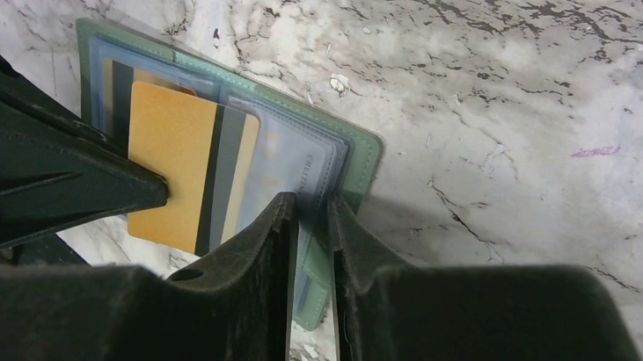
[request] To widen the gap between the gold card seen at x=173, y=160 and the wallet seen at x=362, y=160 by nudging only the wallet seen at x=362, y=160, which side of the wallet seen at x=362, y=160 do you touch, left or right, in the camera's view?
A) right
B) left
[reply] B
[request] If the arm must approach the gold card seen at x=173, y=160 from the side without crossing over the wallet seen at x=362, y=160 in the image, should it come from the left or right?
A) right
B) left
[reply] B
